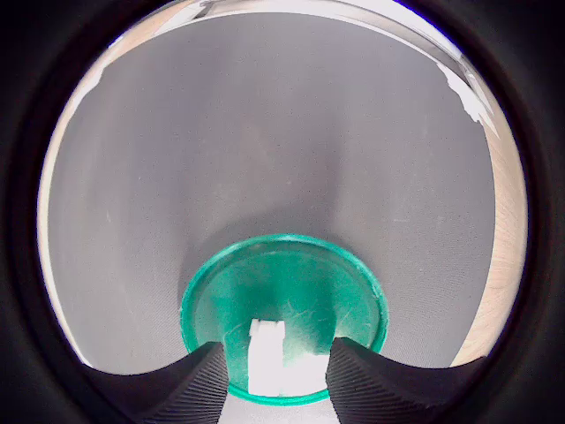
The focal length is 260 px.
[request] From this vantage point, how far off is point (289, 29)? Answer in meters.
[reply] 0.094 m
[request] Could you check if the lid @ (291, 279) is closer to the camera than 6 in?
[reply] Yes
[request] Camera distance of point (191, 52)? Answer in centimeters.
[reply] 9.3 cm
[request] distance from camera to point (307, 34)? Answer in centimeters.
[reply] 9.5 cm
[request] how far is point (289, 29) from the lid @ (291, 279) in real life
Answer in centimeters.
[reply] 13.0 cm
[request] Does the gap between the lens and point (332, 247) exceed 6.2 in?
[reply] No
